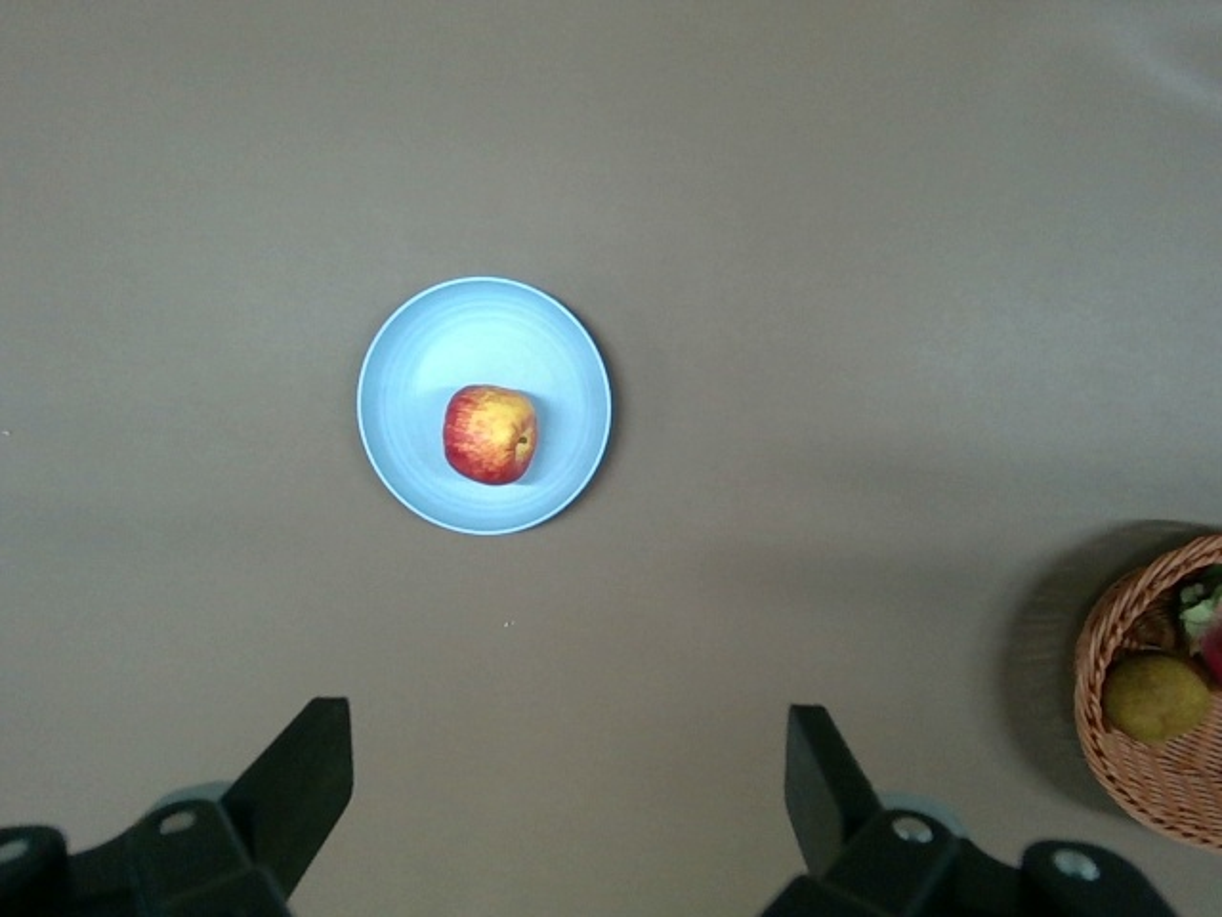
* **the apple seen at (489, 434) ↔ the blue plate seen at (472, 329) distance:** 11 centimeters
* **true width of the apple seen at (489, 434):** 7 centimeters
* **width (the blue plate seen at (472, 329)):** 20 centimeters
